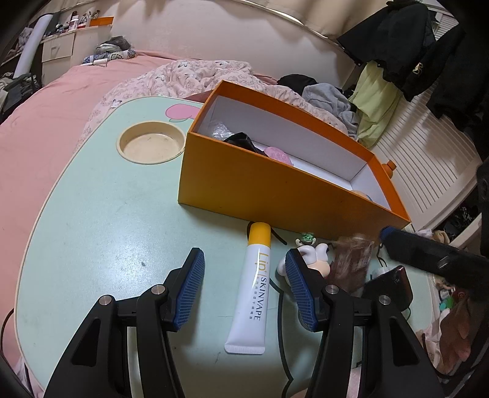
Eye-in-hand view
On a crowded shelf, which would be harder to squeeze into a gap, the yellow cap at pixel (260, 230) or the orange box at pixel (226, 178)?
[A] the yellow cap
[B] the orange box
B
Standing equally far from each, which of the orange box at pixel (226, 178) or the yellow cap at pixel (260, 230) would call for the longer focal length to fill the shot?
[A] the yellow cap
[B] the orange box
A
Which has less clearance from the photo's top edge, the white lip-cream tube or the yellow cap at pixel (260, 230)?
[A] the white lip-cream tube
[B] the yellow cap
B
